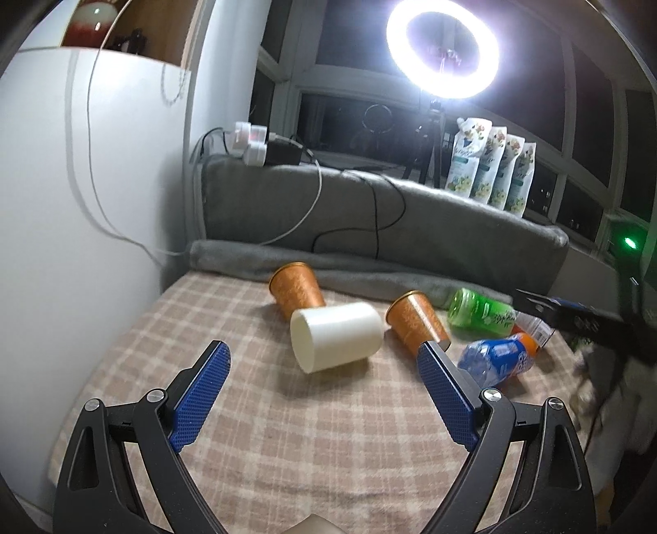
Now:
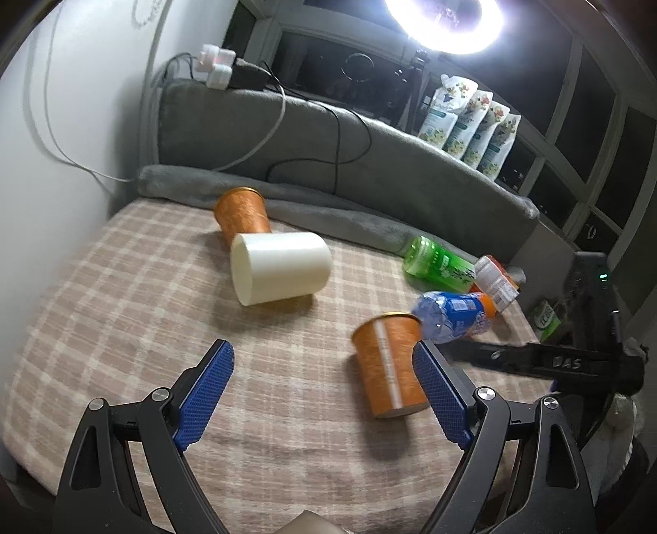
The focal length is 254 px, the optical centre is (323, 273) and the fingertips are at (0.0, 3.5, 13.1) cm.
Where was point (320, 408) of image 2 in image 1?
[380, 458]
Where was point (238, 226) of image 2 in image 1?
[294, 301]
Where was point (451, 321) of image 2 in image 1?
[495, 366]
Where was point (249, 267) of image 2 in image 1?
[311, 341]
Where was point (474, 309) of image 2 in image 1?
[515, 351]
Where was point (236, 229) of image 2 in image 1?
[293, 304]
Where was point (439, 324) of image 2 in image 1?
[485, 371]
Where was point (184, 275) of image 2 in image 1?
[246, 347]
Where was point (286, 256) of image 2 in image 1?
[342, 327]
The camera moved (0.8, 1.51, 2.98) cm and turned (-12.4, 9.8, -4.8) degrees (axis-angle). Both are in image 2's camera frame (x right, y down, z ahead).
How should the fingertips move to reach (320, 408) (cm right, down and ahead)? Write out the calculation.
In image 1: (380, 458)
Lens distortion: too large to triangulate
Depth ≈ 20.0 cm
Right of the camera ≈ -0.3 cm
Down from the camera ≈ 11.8 cm
Offset = (right, down, depth) − fingertips = (-0.3, 11.8, 20.0) − (0.0, 3.5, 13.1) = (-0.3, 8.3, 6.9) cm
Would the fingertips close on that exact spot? no
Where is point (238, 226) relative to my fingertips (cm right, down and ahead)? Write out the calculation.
In image 1: (294, 301)
Lens distortion: too large to triangulate
Depth ≈ 27.9 cm
Right of the camera ≈ -9.9 cm
Down from the camera ≈ -5.5 cm
Offset = (right, down, depth) − fingertips = (-9.9, -5.5, 27.9) − (0.0, 3.5, 13.1) = (-9.9, -9.0, 14.8) cm
Would the fingertips close on that exact spot? no
